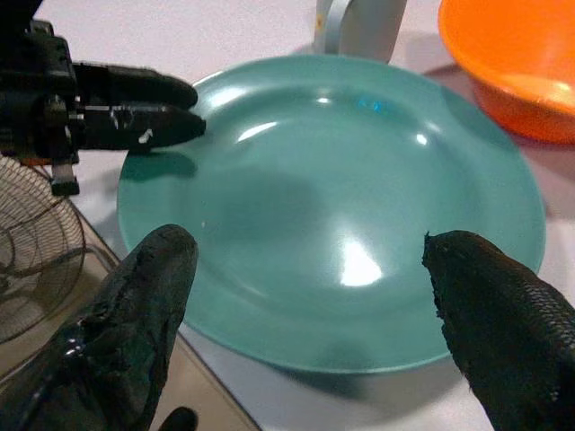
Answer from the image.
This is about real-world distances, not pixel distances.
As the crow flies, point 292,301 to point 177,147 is 4.6 inches.
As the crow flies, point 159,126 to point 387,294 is 5.8 inches.
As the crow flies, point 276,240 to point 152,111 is 3.7 inches.
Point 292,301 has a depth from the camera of 6.9 inches.
